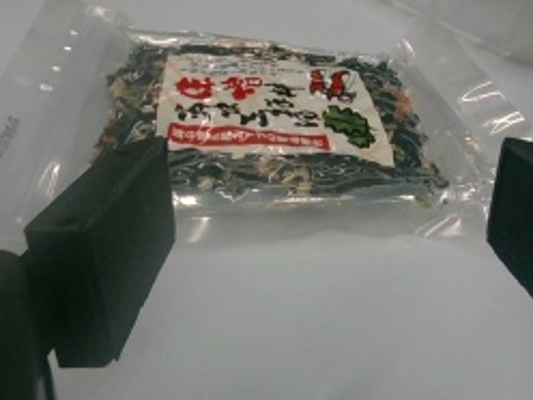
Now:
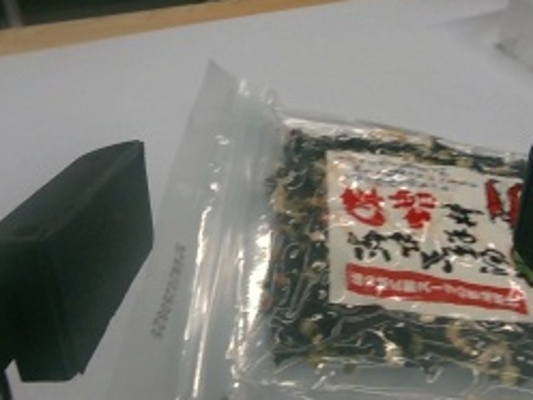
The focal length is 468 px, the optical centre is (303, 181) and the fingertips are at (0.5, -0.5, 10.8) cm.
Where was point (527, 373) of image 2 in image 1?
[320, 185]
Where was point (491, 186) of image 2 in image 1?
[317, 72]
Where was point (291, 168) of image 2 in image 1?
[132, 68]
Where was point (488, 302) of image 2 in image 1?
[296, 143]
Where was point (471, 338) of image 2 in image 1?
[275, 166]
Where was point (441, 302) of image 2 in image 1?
[252, 144]
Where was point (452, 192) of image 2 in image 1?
[279, 76]
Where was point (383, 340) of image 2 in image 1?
[196, 173]
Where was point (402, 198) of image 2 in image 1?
[232, 82]
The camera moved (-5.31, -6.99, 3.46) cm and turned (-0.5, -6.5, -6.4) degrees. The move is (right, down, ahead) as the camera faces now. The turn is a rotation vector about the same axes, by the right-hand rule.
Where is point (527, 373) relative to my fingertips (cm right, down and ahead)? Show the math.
Same point in image 1: (320, 185)
Lens distortion: small
With the camera's turn undone = (320, 185) rotated by (0.5, 6.5, 6.4) degrees = (373, 186)
Parallax in y = 186 - 373 = -187 px
Pixels from centre = 186 - 181 = 5 px
Depth = (focal length * move down - pixels from centre * move ahead) / parallax = (468 * (-6.99) - 5 * 3.46) / (-187) = (-3271.32 - 17.3) / (-187) = -3288.62 / (-187) = 17.6 cm
Right of the camera = (x - centre x) * depth / focal length = (527 - 303) * 17.6 / 468 = 8.4 cm
Down from the camera = (y - centre y) * depth / focal length = (373 - 181) * 17.6 / 468 = 7.2 cm
From the fingertips = (right, down, depth) - fingertips = (8.4, 7.2, 17.6) - (0.5, -0.5, 10.8) = (7.9, 7.7, 6.8) cm
Between the fingers? no
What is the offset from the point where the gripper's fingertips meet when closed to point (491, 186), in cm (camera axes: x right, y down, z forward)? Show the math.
Same point in image 1: (317, 72)
Lens distortion: small
With the camera's turn undone = (317, 72) rotated by (0.5, 6.5, 6.4) degrees = (383, 72)
Parallax in y = 72 - 186 = -114 px
Pixels from centre = 72 - 181 = -109 px
Depth = (focal length * move down - pixels from centre * move ahead) / parallax = (468 * (-6.99) - (-109) * 3.46) / (-114) = (-3271.32 - (-377.14)) / (-114) = -2894.18 / (-114) = 25.4 cm
Right of the camera = (x - centre x) * depth / focal length = (491 - 303) * 25.4 / 468 = 10.2 cm
Down from the camera = (y - centre y) * depth / focal length = (186 - 181) * 25.4 / 468 = 0.3 cm
From the fingertips = (right, down, depth) - fingertips = (10.2, 0.3, 25.4) - (0.5, -0.5, 10.8) = (9.7, 0.8, 14.6) cm
Between the fingers? no
